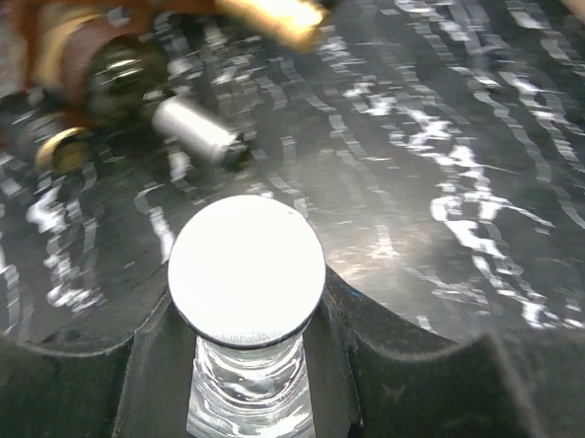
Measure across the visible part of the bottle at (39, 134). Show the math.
Real size ≈ 3.0 cm
Edges: (24, 161), (53, 112)
Size in the image = sqrt((53 - 24)^2 + (161 - 112)^2) = 57 px
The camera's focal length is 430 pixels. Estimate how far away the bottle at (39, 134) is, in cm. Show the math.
Depth = focal length * real size / size in the image = 430 * 3.0 / 57 = 22.6 cm
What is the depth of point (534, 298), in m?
0.325
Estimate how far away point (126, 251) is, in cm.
36.2
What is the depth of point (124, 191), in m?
0.382
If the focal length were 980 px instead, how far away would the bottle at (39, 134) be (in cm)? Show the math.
Depth = focal length * real size / size in the image = 980 * 3.0 / 57 = 51.6 cm
